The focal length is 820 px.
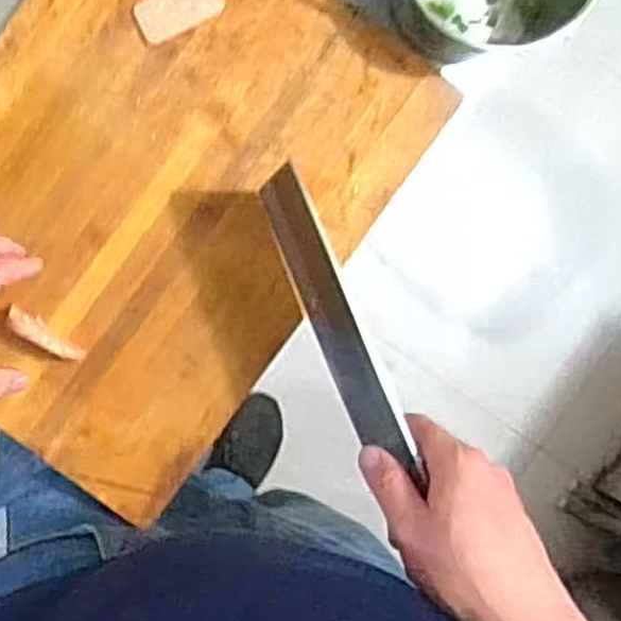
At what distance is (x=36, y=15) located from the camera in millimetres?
566

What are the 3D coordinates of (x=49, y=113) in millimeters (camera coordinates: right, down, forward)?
(-190, -144, 569)

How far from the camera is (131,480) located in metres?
0.59

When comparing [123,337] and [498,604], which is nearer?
[498,604]

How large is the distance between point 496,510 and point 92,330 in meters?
0.30

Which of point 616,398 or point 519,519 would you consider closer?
point 519,519

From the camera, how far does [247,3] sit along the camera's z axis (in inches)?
23.21

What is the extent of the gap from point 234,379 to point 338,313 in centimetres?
11.7

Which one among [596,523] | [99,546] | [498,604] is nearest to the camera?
[498,604]

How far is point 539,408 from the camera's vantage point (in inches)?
63.63

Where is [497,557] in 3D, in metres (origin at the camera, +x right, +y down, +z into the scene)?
(0.095, 0.131, 0.460)

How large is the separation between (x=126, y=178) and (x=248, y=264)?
0.11m

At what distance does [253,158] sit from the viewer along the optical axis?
59.6 centimetres

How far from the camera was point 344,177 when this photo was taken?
0.61 metres

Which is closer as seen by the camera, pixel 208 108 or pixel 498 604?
pixel 498 604

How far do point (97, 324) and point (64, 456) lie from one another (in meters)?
0.10

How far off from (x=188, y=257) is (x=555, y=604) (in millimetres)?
318

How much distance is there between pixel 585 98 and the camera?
5.234 feet

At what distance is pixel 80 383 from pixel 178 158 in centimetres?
18.1

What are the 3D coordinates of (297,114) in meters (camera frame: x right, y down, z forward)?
(-0.012, -0.143, 0.600)

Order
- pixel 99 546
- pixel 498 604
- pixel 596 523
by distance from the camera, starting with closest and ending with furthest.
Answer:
1. pixel 498 604
2. pixel 99 546
3. pixel 596 523

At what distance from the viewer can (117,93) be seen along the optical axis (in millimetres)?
576

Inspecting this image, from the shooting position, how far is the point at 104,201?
0.58m
